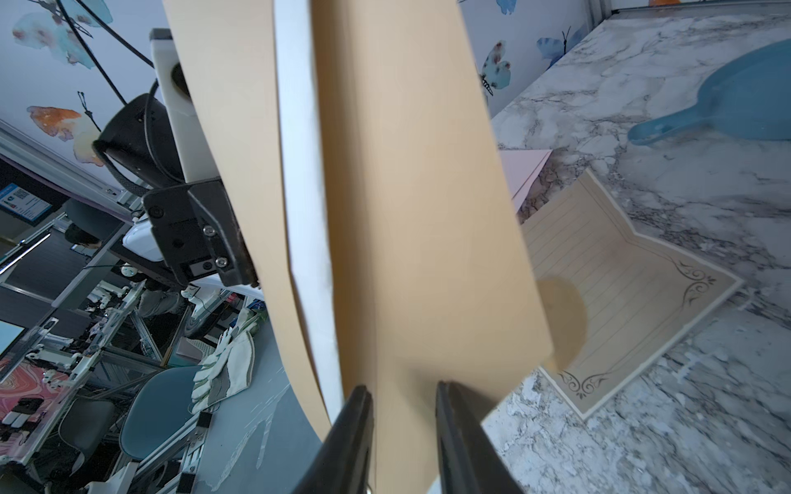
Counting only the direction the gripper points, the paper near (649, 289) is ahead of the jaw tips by 0.177 m.
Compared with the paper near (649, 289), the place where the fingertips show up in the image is lower.
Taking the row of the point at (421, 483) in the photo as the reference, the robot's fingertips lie above it.
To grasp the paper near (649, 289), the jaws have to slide right.
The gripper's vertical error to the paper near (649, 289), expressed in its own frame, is 0.078 m down.
